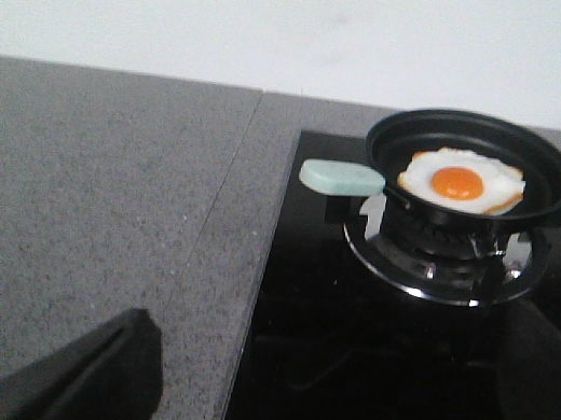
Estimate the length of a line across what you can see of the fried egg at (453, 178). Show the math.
Real size ≈ 9.0 cm
Edges: (407, 170), (522, 192)
Size in pixels = sqrt((522 - 407)^2 + (192 - 170)^2) = 117 px
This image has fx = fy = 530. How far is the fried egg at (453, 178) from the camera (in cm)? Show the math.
Distance from the camera = focal length * real size / size in pixels = 530 * 9.0 / 117 = 40.8 cm
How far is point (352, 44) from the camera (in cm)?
63.1
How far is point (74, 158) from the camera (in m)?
0.507
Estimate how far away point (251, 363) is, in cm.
34.7
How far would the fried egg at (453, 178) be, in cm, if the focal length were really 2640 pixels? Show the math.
Distance from the camera = focal length * real size / size in pixels = 2640 * 9.0 / 117 = 203.1 cm
